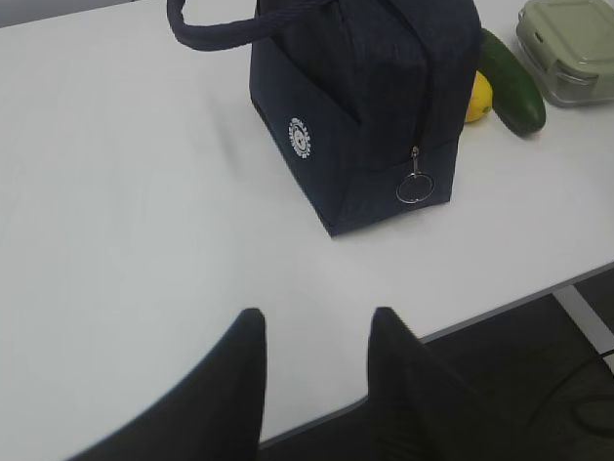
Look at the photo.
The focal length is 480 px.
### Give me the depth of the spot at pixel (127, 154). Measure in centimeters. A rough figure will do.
48

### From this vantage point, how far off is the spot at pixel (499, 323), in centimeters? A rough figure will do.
112

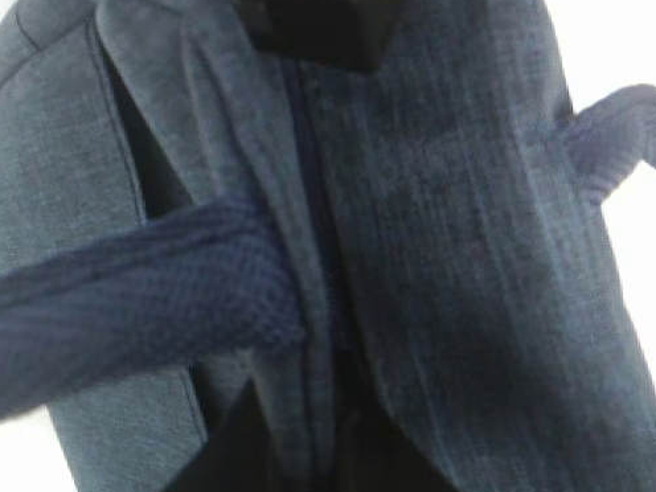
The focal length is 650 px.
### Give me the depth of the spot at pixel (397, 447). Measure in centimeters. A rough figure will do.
9

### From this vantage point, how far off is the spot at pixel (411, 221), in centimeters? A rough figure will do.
11

